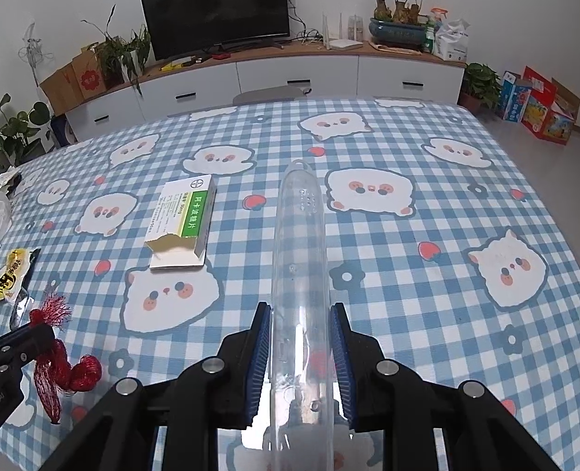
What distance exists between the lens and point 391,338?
0.201 m

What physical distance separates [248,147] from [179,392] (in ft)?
1.192

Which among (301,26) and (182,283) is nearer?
(182,283)

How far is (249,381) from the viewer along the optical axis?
7.0 centimetres

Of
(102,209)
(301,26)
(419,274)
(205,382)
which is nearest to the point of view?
(205,382)

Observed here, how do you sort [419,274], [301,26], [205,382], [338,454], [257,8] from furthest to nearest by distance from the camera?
[301,26]
[257,8]
[419,274]
[338,454]
[205,382]

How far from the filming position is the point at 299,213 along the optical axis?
152 millimetres

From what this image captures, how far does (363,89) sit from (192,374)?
1451 millimetres

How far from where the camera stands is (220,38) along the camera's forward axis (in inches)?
45.88

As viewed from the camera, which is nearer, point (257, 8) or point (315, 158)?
point (315, 158)

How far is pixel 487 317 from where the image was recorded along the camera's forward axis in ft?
0.653

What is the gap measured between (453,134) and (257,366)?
454mm

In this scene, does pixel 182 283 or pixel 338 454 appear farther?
pixel 182 283

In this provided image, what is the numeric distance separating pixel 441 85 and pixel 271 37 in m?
0.893

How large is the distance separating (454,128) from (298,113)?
0.264 meters

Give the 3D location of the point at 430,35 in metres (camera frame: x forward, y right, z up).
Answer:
(1.054, 0.685, 1.014)

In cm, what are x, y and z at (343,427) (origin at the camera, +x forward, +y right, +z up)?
(16.2, 3.5, -13.2)

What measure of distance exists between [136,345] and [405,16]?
156.5 cm

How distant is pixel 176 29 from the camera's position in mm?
1092

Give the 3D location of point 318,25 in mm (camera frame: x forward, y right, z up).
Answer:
(1176, 130, 1077)

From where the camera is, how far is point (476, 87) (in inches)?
46.01

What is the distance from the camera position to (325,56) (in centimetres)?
112.5

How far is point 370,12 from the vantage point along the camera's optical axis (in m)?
1.096
